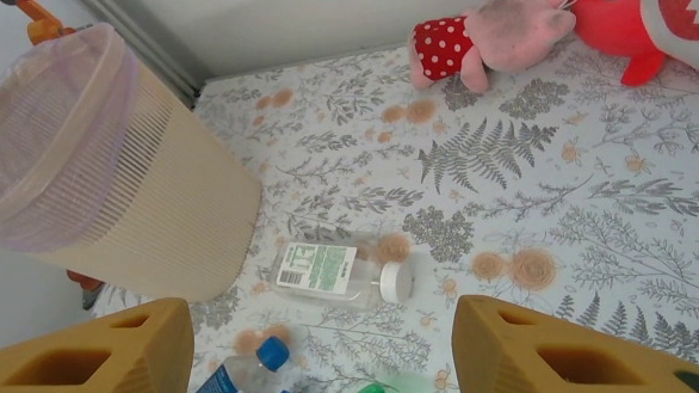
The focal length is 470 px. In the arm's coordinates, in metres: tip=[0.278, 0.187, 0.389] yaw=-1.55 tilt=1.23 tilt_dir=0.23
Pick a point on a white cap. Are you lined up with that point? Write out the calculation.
White cap: at (396, 281)
Where the gripper would land, going straight down: below the image
Error right in the image ~ -0.106 m
Error up in the image ~ 0.168 m
Image right, in the arm's axes = (cos(yaw), sin(yaw)) = (cos(-1.55), sin(-1.55)) = (0.021, -1.000)
Image up, in the arm's axes = (-sin(yaw), cos(yaw)) = (1.000, 0.021)
Move = error right * image right + error up * image up = -0.106 * (0.021, -1.000) + 0.168 * (1.000, 0.021) = (0.166, 0.110) m
Goal = tip + move = (0.278, 0.187) + (0.166, 0.110) = (0.444, 0.297) m
Distance to move = sqrt(0.166**2 + 0.110**2) = 0.199 m
Lined up (within 0.02 m)? 0.199 >= 0.02, so no
